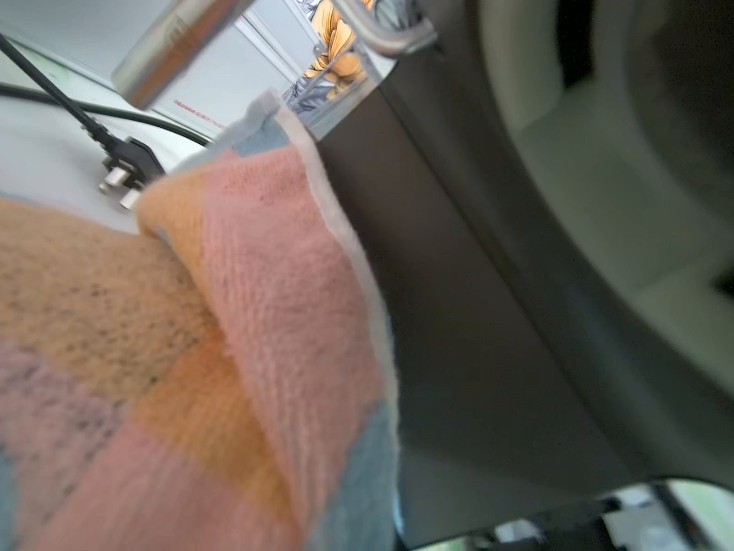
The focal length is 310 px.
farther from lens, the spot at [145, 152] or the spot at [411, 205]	The spot at [145, 152].
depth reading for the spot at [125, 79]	98 millimeters.
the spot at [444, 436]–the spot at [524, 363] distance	34 millimeters.
